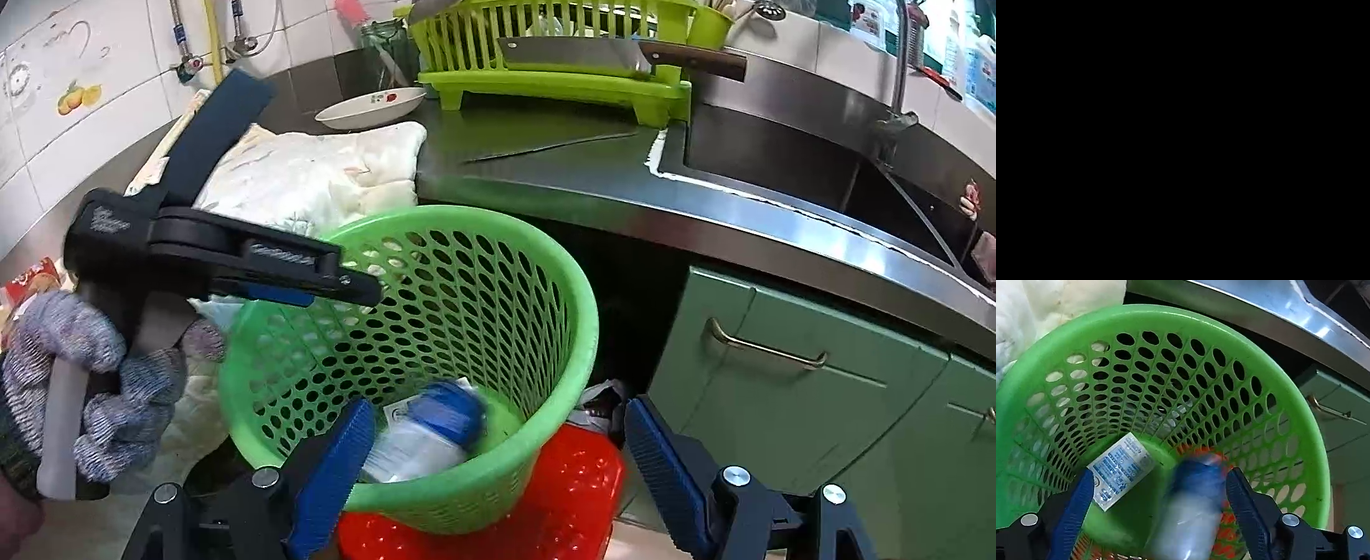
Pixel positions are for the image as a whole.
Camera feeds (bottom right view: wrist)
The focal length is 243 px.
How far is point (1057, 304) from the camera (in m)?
0.156
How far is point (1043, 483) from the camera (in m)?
0.201
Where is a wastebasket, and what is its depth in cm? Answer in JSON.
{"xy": [1295, 407], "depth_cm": 20.1}
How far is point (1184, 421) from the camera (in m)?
0.323
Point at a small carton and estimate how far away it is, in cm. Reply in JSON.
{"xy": [1118, 470], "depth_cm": 32.7}
